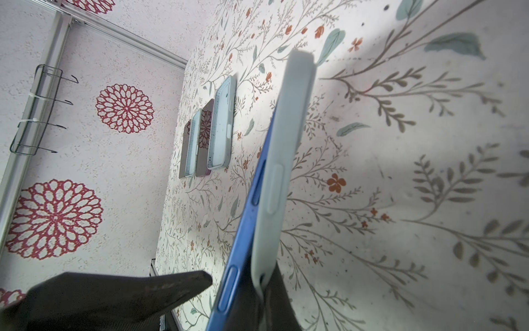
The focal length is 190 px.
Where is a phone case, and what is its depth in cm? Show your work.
Pixel: (221, 123)
Edges: (218, 168), (226, 78)
Size in the image = √((226 - 218)² + (168 - 78)²) = 90 px
Actual size ≈ 15.4 cm
Distance from the camera = focal length · actual size / size in the image = 190 · 15.4 / 90 = 32.5 cm
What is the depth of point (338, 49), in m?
0.158
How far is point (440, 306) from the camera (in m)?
0.088
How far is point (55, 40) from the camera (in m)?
0.562
